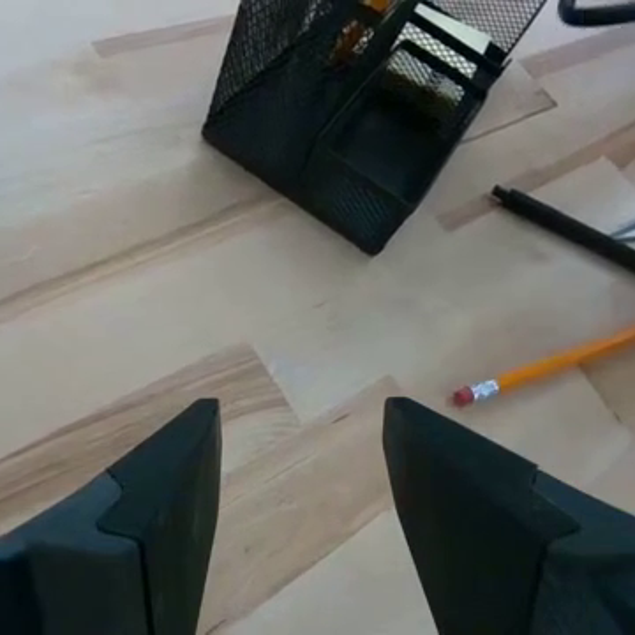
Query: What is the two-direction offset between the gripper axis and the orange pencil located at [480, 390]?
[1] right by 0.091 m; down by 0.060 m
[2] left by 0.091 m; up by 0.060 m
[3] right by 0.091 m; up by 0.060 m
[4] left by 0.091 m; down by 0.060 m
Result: 1
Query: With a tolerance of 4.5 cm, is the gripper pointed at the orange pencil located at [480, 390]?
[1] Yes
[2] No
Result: 2
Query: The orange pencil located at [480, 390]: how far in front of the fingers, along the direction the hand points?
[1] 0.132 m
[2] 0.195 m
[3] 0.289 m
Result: 1
